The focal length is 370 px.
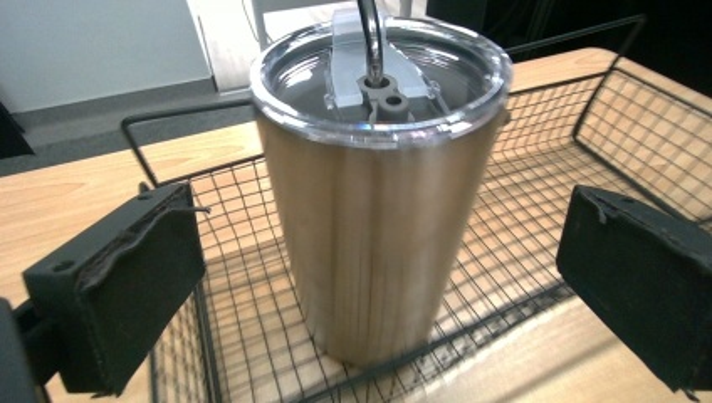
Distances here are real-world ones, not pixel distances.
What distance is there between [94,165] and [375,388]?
32.7 cm

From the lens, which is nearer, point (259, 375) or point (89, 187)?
point (259, 375)

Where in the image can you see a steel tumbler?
(378, 209)

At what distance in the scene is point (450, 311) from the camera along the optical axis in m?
0.234

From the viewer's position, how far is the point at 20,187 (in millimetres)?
327

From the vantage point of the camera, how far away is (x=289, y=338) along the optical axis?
0.224 m

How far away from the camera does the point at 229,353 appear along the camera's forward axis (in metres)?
0.218

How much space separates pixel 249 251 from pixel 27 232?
0.186 m

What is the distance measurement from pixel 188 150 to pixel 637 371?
0.388 metres

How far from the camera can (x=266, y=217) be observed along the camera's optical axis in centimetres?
29.3

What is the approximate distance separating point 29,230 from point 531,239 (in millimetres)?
396

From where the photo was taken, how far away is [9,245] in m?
0.282

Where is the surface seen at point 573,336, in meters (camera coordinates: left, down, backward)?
(-0.132, 0.082, -0.220)

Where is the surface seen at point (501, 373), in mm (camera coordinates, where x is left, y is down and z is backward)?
(-83, 98, -207)

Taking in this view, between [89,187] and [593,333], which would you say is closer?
[593,333]

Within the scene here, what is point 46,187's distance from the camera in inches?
12.85

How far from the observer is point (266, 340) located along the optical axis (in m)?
0.224

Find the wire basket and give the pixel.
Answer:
(586, 108)
